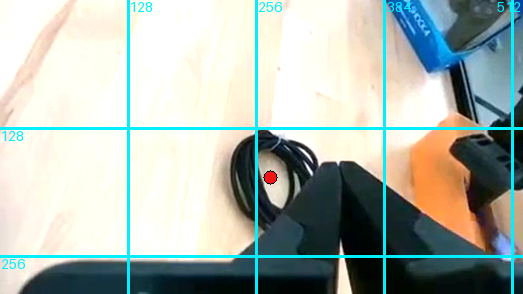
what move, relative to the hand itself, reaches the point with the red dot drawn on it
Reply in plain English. Relative to the gripper's fingertips, the point with the red dot drawn on it is positioned 34 mm to the left, 121 mm down and 207 mm forward.
